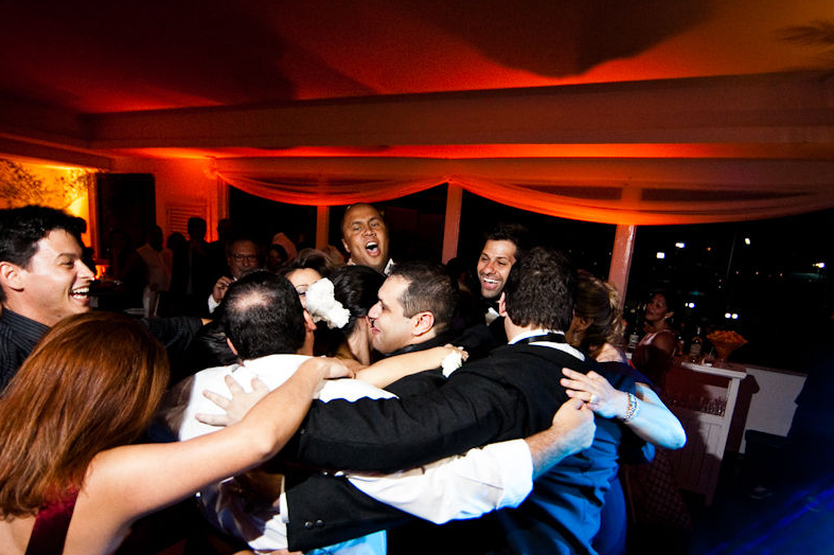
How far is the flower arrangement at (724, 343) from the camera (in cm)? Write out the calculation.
Opposite edges: (716, 358), (742, 335)
Actual span ≈ 32.6 cm
Apparent span = √((742 - 716)² + (358 - 335)²) = 35 px
Focal length ≈ 500 px
Distance = focal length × actual span / apparent span = 500 × 32.6 / 35 = 465.7 cm
